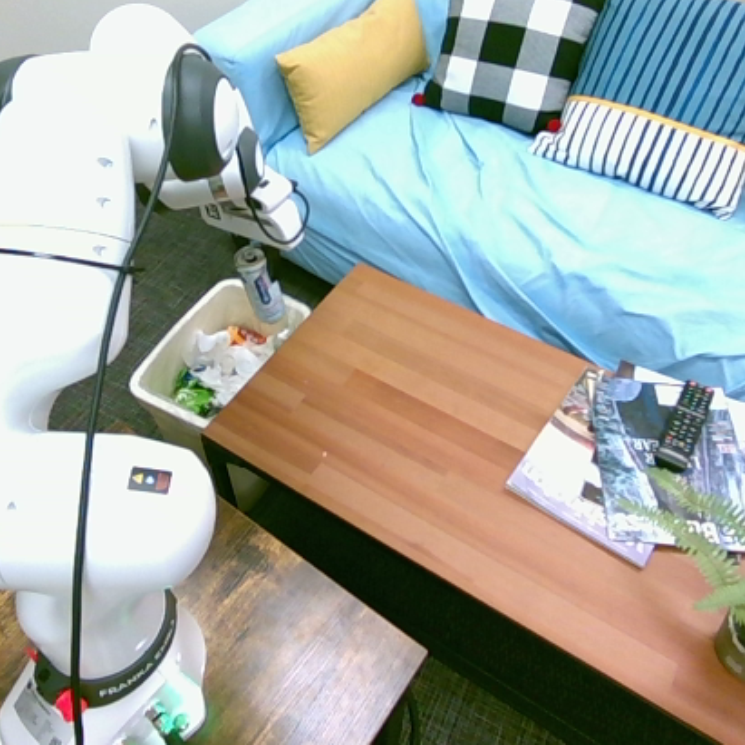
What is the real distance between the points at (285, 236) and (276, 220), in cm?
3.2
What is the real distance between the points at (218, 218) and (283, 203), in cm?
15.3
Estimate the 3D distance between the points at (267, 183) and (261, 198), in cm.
3.0
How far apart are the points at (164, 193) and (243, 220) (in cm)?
20.6
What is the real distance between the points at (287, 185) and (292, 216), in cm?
4.8
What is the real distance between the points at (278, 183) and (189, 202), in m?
0.16
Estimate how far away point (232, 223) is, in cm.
119.0
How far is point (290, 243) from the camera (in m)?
1.13
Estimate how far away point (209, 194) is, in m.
0.99
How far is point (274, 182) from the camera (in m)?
1.10
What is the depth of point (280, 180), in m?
1.11
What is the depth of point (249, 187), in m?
0.99
